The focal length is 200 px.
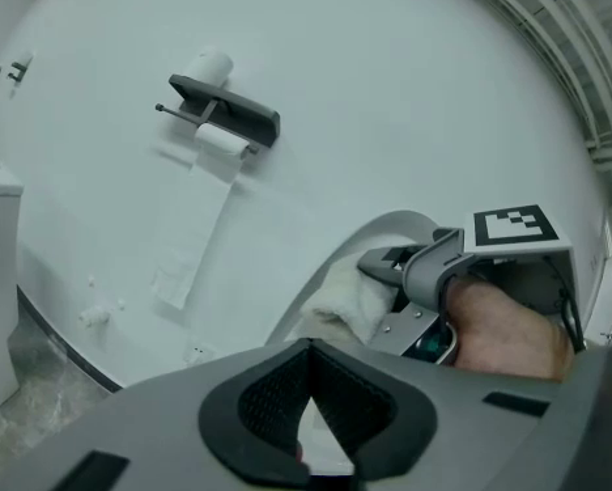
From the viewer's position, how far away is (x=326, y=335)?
0.617ft

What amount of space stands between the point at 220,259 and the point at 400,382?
471mm

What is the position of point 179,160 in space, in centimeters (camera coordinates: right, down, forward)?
(-31.8, -21.5, 42.5)

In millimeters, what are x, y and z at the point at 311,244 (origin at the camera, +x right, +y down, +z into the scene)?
(14, -3, 474)

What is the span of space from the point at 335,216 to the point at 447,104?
0.528 m

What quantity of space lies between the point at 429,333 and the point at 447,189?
55.4 cm

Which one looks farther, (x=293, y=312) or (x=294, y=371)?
(x=293, y=312)

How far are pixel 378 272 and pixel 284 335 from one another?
13.8 centimetres

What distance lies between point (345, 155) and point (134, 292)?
0.687m

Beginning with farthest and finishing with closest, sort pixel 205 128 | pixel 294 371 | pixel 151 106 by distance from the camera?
pixel 151 106 > pixel 205 128 > pixel 294 371

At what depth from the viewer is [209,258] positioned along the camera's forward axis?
0.459m

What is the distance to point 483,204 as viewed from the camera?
19.85 inches

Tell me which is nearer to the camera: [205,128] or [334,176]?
[205,128]

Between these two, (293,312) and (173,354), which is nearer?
(293,312)

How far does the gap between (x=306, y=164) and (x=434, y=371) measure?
46.3 centimetres

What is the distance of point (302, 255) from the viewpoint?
1.561ft

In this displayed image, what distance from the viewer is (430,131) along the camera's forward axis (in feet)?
1.526

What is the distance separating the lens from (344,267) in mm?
232

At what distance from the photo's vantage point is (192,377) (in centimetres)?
6.3

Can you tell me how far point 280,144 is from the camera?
0.444 m

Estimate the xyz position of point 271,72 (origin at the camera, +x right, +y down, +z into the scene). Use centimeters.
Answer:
(-9.1, -45.4, 41.6)

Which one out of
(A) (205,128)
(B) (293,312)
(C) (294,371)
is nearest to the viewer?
(C) (294,371)

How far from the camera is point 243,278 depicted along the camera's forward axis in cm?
47.1
